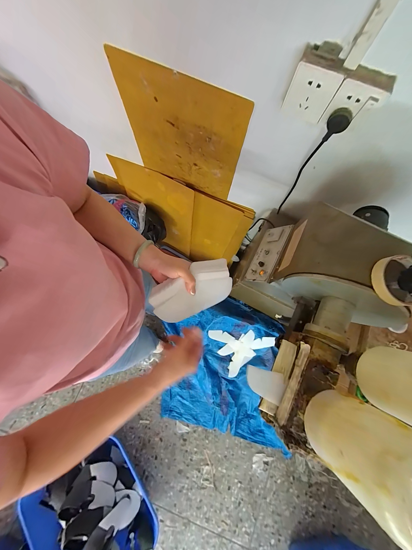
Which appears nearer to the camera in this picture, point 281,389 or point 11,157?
point 11,157

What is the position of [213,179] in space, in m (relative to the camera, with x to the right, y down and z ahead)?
(0.028, -0.383, 0.767)

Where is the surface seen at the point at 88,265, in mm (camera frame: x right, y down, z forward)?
(-147, -12, 240)

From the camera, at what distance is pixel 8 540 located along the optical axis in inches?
38.99

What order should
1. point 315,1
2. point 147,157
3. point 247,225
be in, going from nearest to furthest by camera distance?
1. point 315,1
2. point 147,157
3. point 247,225

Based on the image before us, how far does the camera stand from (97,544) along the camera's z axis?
851 millimetres

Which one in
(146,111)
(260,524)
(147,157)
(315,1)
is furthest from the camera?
(260,524)

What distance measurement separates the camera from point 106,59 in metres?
0.490

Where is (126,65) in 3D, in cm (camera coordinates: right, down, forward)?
(-20.2, -53.1, 48.5)

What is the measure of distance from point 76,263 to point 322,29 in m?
0.676

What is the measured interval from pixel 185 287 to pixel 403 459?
0.356 meters

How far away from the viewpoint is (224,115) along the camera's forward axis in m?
0.504

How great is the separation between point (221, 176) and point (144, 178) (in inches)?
15.96

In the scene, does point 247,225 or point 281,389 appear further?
point 247,225

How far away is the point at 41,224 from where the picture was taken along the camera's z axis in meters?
0.190

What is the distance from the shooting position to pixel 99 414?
31.7 cm

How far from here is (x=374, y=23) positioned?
0.294 meters

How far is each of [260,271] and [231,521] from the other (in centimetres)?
147.6

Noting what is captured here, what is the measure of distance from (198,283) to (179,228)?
2.423 ft

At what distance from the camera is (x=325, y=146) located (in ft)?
1.560

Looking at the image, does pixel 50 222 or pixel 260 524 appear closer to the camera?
pixel 50 222

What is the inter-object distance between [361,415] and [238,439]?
126.9 cm

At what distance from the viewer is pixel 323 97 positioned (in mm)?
370
